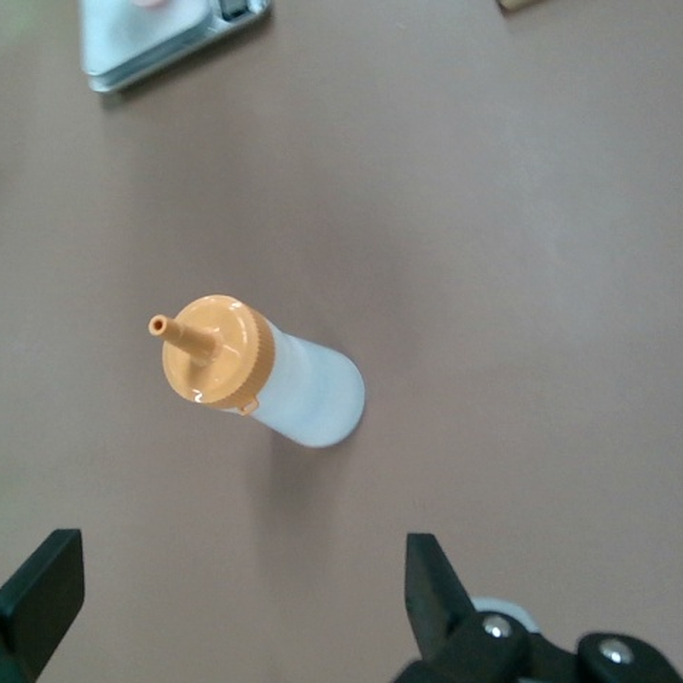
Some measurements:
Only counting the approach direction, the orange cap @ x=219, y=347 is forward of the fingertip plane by 9.5 centimeters.
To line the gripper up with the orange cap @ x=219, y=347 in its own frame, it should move 1.8 centimeters to the left and 4.7 centimeters up.
